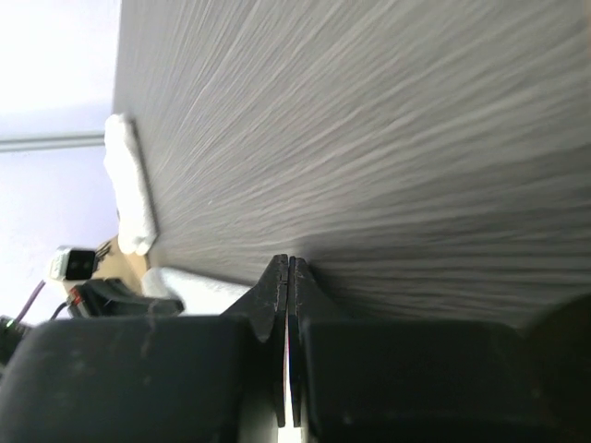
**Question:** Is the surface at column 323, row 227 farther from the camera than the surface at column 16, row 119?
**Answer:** nope

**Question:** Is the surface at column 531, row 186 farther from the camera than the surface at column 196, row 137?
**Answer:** nope

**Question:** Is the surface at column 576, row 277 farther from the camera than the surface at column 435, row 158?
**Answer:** nope

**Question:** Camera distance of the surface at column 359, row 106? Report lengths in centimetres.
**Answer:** The surface at column 359, row 106 sits about 10.6 centimetres away.

